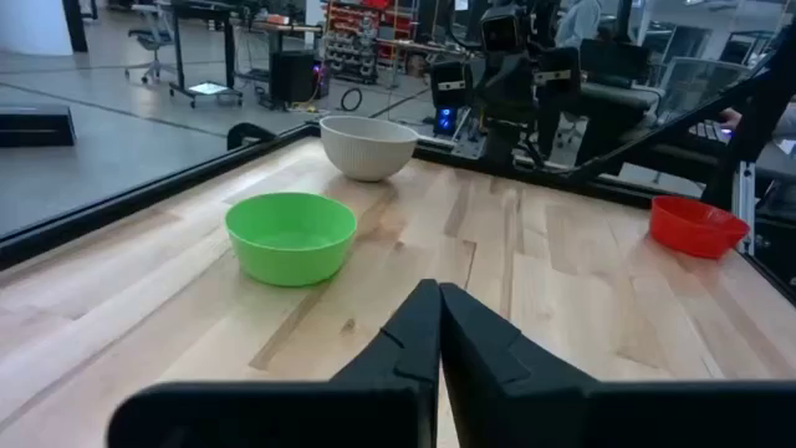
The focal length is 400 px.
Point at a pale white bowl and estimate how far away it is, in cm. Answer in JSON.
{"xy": [368, 144], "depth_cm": 56.8}
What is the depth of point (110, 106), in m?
3.266
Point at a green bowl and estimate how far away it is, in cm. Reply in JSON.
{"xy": [291, 229], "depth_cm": 42.7}
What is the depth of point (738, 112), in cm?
73.8
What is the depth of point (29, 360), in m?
0.261
